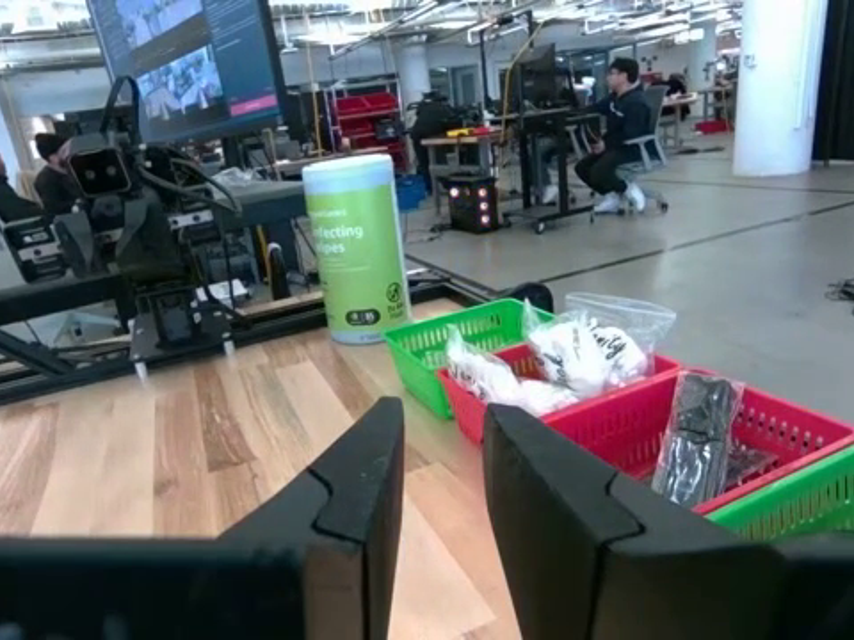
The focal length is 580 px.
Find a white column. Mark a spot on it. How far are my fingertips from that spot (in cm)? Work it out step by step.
Where the fingertips would meet: at (445, 420), depth ≈ 10.9 cm
White column: at (781, 47), depth ≈ 545.1 cm
Forward = object depth − fingertip depth = 545.1 − 10.9 = 534.2 cm
Right of the fingertips ≈ 372.3 cm
Down from the fingertips ≈ -263.9 cm
Distance = √(forward² + right² + down²) = √(534.2² + 372.3² + (-263.9)²) = 702.6 cm
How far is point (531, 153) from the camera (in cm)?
537.4
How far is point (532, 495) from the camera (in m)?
0.08
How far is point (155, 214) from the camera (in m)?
0.52
